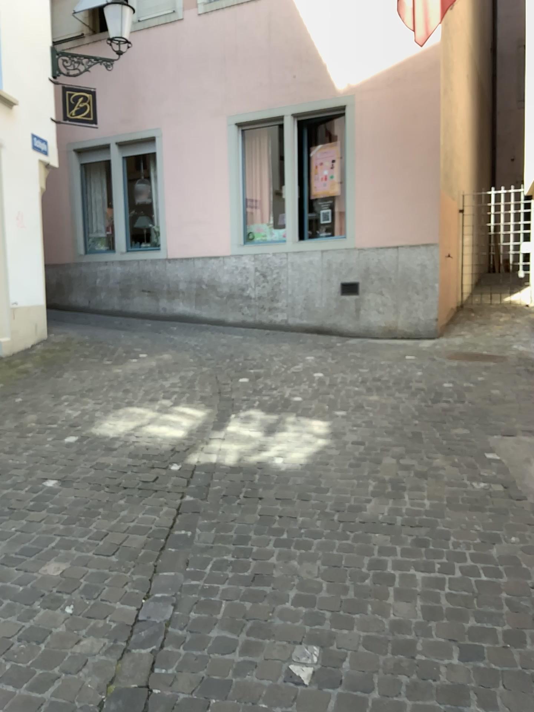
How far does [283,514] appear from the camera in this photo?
10.0ft

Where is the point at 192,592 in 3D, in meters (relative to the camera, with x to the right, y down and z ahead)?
(-0.31, 0.96, 2.41)

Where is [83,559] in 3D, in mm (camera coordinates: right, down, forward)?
(-822, 913, 2660)

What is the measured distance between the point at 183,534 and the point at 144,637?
0.75 meters

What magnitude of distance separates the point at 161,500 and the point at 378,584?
134 centimetres

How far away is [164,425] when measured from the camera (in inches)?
179

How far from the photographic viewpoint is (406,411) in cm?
471

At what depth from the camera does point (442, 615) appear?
219 centimetres

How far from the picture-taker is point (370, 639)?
2.08m

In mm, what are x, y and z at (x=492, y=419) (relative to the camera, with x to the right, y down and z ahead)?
(1676, 494, 4469)

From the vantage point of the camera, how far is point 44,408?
4.95 meters

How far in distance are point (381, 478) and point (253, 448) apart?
0.97m

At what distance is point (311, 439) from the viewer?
4172 mm

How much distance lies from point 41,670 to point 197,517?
1.16 m

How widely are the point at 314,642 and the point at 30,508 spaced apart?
1776 millimetres

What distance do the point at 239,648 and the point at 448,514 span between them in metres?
1.35

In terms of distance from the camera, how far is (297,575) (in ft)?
8.18

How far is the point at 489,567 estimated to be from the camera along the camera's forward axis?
8.14ft
